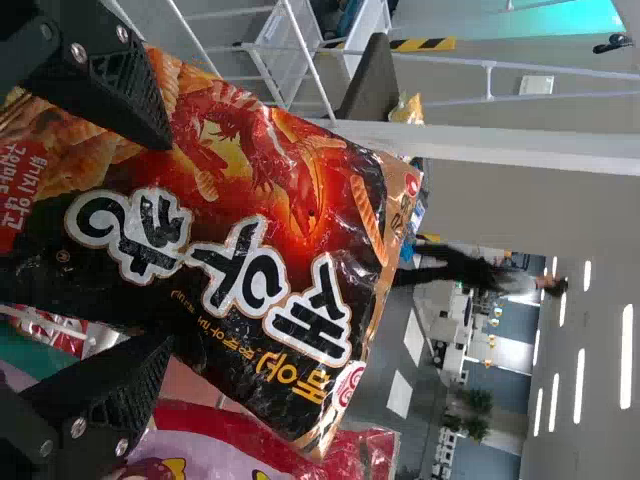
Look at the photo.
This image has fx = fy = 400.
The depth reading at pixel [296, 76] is 199.2 cm.
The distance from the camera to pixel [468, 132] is 24.6 cm.
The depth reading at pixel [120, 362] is 13.2 cm.
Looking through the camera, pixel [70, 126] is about 15.3 cm away.
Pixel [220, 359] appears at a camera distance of 14.7 cm.
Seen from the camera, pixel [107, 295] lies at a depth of 14.6 cm.
